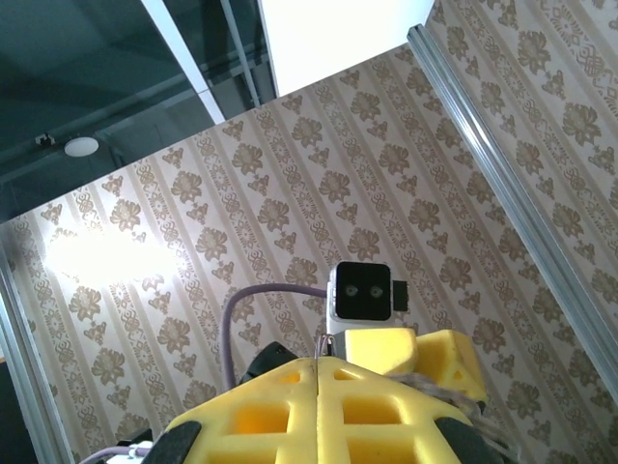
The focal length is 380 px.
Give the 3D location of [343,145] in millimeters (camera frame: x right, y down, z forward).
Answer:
(68, -186, 817)

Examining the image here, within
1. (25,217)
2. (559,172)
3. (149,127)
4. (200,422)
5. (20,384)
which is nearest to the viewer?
(200,422)

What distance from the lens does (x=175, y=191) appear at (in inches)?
31.47

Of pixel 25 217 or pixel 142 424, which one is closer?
pixel 142 424

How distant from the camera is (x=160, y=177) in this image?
0.803 metres

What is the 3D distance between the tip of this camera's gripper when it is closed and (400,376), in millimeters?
88

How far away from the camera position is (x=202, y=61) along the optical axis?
293.5cm

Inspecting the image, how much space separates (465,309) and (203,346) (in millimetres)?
532

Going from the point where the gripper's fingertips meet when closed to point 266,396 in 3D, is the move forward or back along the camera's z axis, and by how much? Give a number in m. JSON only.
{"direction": "back", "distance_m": 0.022}

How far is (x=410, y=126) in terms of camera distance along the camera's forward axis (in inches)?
32.38

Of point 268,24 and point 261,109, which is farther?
point 268,24

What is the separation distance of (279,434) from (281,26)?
7.063 feet

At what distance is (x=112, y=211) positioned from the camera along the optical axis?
0.792 meters

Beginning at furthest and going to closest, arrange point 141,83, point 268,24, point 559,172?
point 141,83
point 268,24
point 559,172

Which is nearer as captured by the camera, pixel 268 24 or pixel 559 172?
pixel 559 172

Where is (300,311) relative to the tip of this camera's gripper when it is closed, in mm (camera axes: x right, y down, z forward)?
(-23, 125, 666)

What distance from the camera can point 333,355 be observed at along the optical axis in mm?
211

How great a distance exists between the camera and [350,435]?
0.195ft

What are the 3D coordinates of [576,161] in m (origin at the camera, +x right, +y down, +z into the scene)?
(0.434, -0.114, 0.610)

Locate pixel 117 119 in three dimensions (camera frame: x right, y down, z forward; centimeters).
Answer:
(-153.0, -88.2, 294.2)

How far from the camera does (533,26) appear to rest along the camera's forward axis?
0.576 m

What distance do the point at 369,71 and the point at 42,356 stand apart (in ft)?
2.988

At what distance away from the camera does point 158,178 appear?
80.3 centimetres

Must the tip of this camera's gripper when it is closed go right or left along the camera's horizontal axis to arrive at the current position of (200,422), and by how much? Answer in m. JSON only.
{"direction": "left", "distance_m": 0.020}

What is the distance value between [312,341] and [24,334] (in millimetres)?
577

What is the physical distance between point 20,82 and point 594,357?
141.82 inches

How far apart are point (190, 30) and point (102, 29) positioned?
59.2 cm
